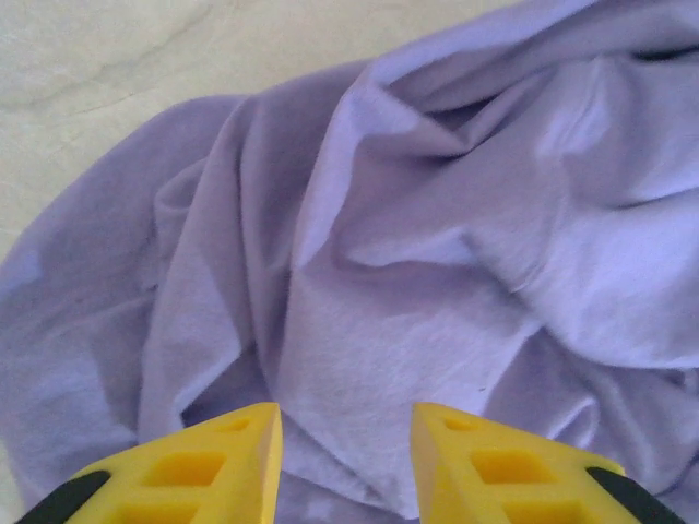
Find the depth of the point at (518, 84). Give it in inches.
5.7 inches from the camera.

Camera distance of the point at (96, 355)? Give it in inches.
6.3 inches from the camera.

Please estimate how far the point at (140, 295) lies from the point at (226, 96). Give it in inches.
About 3.9 inches apart.

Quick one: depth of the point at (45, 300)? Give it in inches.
The camera is 6.5 inches from the point at (45, 300).

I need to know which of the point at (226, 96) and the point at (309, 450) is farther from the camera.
Farther: the point at (226, 96)

